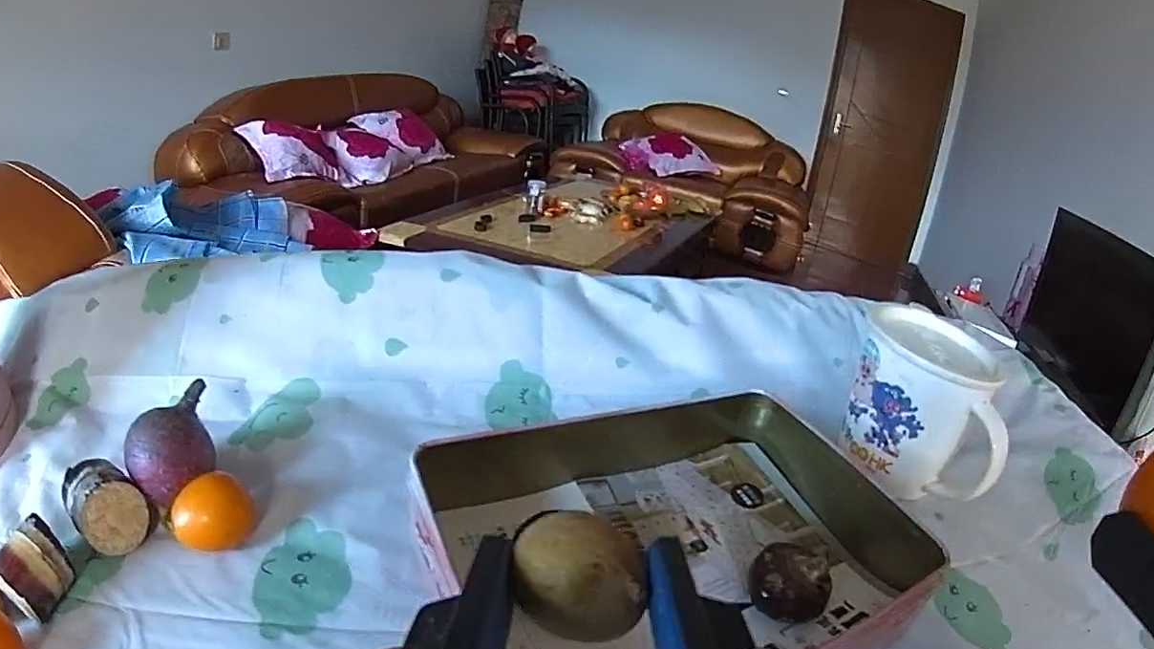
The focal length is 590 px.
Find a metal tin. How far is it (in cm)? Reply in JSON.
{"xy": [845, 495], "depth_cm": 27.5}
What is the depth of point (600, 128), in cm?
410.2
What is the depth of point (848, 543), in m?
0.277
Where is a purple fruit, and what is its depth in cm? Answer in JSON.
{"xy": [169, 444], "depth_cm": 21.9}
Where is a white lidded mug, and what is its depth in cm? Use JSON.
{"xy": [922, 419], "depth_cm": 29.1}
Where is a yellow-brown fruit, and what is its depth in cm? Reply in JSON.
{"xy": [575, 586], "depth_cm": 10.6}
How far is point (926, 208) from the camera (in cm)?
359.3
